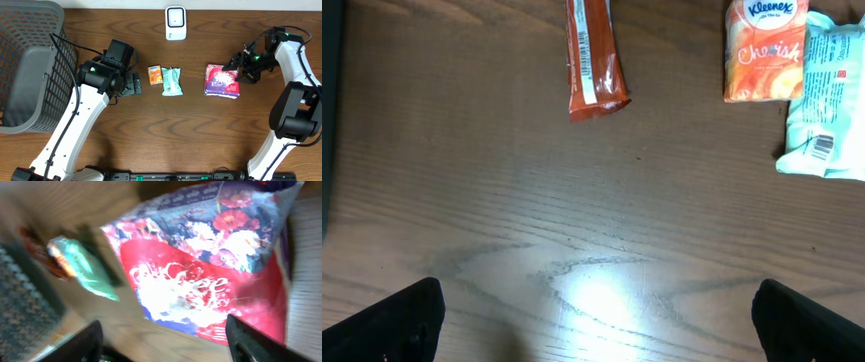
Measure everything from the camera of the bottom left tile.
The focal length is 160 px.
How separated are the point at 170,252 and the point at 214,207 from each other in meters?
0.038

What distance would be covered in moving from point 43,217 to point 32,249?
12.9cm

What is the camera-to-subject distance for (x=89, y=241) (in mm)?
264

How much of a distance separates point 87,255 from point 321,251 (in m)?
0.263

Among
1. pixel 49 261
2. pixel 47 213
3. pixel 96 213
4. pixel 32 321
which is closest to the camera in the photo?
pixel 96 213

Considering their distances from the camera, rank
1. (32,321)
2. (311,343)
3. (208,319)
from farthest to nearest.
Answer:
(32,321)
(311,343)
(208,319)

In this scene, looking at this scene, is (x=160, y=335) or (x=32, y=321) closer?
(x=160, y=335)

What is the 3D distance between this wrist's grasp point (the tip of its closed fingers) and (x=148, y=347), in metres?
0.306

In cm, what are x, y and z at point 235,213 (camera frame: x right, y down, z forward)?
(3.4, -2.6, 7.3)

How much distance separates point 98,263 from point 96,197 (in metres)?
0.111

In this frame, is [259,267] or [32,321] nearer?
[259,267]

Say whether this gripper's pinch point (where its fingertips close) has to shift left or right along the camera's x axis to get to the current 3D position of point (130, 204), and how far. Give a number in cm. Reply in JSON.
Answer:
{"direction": "left", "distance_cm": 3.2}

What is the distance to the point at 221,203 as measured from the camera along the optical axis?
0.244ft

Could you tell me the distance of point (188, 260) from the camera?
0.329ft

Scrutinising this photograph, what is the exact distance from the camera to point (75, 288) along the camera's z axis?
1.417ft

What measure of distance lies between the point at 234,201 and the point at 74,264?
248 mm

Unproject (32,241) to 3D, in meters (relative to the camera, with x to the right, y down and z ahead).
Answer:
(-0.302, -0.069, 0.383)

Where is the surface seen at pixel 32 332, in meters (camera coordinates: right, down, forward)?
(-0.421, 0.203, 0.536)

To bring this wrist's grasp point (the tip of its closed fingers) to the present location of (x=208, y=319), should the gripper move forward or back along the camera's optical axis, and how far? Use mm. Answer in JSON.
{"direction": "forward", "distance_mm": 21}

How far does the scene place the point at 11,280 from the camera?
49.5cm

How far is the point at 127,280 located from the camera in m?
0.264

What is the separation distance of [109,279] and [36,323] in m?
0.441

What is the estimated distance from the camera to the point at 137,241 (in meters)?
0.117

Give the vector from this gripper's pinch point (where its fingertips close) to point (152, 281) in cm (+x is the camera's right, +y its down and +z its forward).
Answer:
(-0.6, -2.7, 3.4)

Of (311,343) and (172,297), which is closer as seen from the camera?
(172,297)

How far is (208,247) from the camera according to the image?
0.089 metres

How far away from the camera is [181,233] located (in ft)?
0.306
